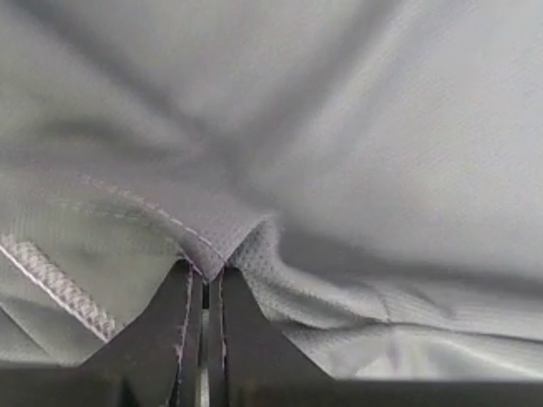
Q: What is the Euclidean distance between the spot at column 44, row 92 and the spot at column 78, row 29 (millimetres)? Leave out the unit.
A: 18
Q: Estimate depth: the spot at column 191, row 188. (in millimetres) Leave out the unit.
A: 157
Q: Please tell me the depth of the spot at column 500, row 361 as seen from the camera. (in millimetres) Leave out the unit.
A: 197
Q: What is the depth value of the spot at column 533, row 49 (millimetres)? Leave out the unit.
A: 170
Q: what is distance of the spot at column 78, row 29 to the camera
(in millimetres) Leave out the unit.
A: 146
Q: How far from the camera would you say the spot at column 44, row 92 is (millimetres)? Leave out the unit.
A: 140
